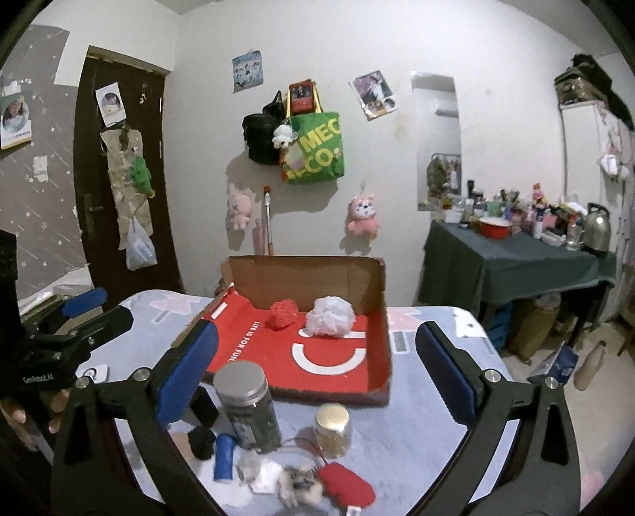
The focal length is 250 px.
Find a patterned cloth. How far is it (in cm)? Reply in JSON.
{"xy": [437, 417], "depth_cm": 25.8}
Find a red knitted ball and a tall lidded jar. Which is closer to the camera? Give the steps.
Red knitted ball: pixel (283, 314), depth: about 48.0 cm
Tall lidded jar: pixel (248, 405), depth: about 20.0 cm
Depths: 20.0 < 48.0
Answer: tall lidded jar
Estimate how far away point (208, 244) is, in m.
1.662
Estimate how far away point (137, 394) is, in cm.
5.1
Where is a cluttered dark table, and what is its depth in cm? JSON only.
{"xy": [516, 262], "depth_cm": 70.0}
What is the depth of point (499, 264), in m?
0.718
